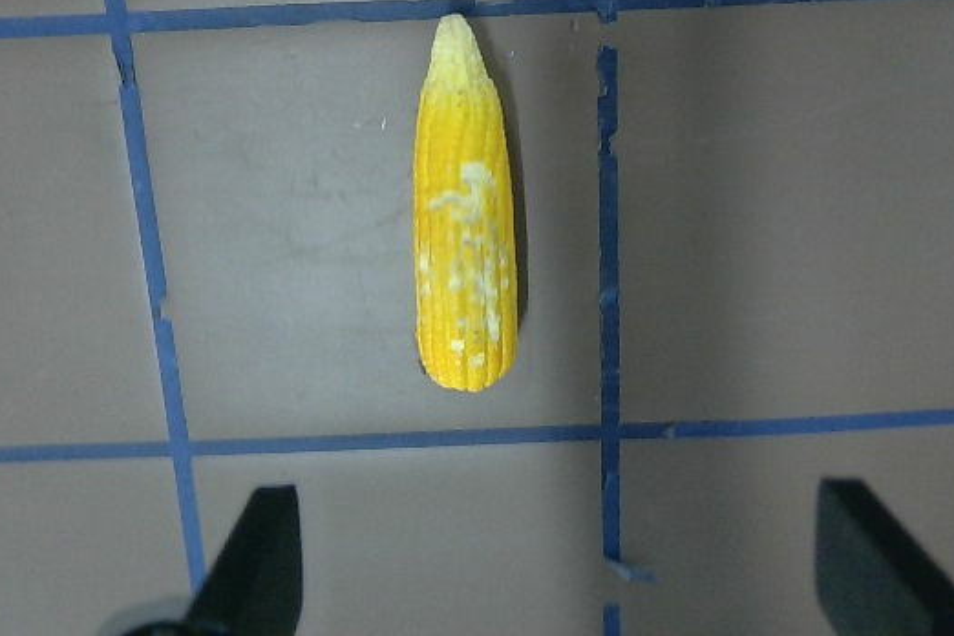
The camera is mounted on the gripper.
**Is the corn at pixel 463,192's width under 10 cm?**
Yes.

